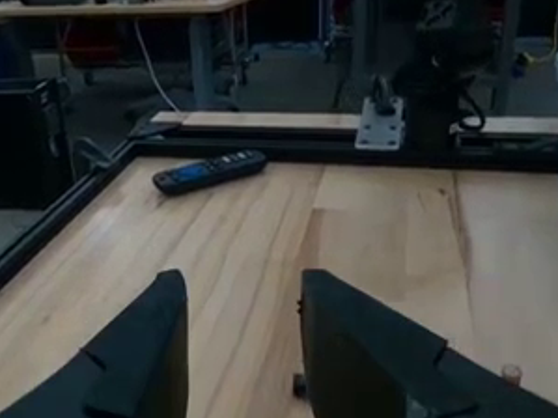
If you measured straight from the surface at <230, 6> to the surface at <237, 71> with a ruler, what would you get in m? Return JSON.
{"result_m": 1.09}

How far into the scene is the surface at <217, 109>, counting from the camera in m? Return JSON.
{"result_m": 3.18}

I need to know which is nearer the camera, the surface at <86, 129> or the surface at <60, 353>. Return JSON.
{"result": "surface at <60, 353>"}

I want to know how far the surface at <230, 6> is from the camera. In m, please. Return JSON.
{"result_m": 2.42}

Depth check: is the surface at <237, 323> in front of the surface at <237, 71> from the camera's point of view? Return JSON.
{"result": true}

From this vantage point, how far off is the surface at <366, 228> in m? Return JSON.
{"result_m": 0.60}

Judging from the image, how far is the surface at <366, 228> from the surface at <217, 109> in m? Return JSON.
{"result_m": 2.66}

